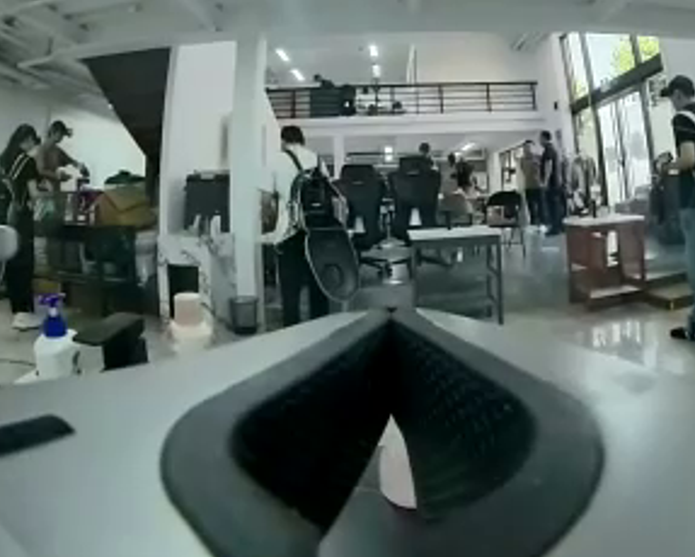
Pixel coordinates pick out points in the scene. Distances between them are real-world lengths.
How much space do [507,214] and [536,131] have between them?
70.70 inches

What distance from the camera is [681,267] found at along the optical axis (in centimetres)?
316.6

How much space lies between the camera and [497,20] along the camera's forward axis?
114.17 inches

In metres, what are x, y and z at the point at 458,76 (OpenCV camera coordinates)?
(1.810, -3.183, 5.102)

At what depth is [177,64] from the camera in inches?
138.12

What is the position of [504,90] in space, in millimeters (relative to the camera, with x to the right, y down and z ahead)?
(2662, -3003, 5201)

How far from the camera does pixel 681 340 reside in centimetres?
229.4

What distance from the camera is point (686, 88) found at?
175.6 centimetres

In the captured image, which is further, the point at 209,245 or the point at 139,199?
the point at 139,199

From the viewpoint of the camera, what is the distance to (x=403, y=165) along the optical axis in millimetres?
3665

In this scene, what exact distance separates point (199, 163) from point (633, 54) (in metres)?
6.591

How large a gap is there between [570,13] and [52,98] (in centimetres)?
704.0

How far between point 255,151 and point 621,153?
18.287 feet

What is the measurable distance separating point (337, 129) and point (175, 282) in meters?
3.752

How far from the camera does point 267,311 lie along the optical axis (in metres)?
3.820

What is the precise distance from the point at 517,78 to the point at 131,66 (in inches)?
231.63

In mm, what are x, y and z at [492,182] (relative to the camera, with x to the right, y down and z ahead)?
(2434, -1492, 5714)

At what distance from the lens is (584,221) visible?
3226mm

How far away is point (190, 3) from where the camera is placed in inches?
104.21
